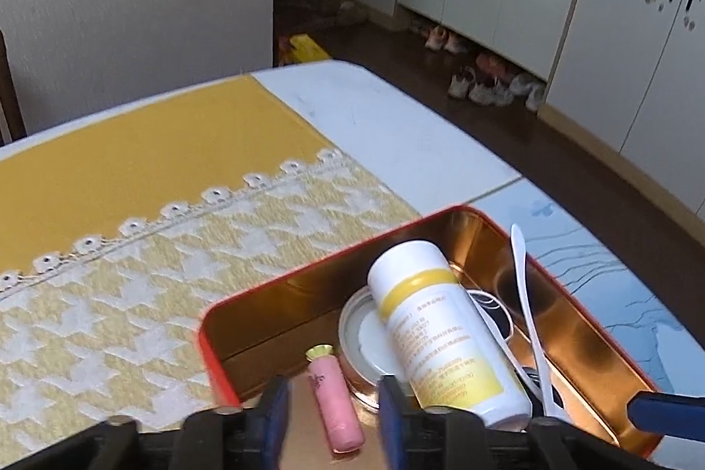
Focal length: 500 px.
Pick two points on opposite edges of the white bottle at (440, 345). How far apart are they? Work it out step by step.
Real size ≈ 4.3 cm
Opposite edges: (402, 366), (484, 322)
Size in pixels = √((484 - 402)² + (366 - 322)²) = 93 px
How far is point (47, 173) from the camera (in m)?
0.381
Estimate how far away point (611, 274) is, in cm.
35.9
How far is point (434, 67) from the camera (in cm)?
222.2
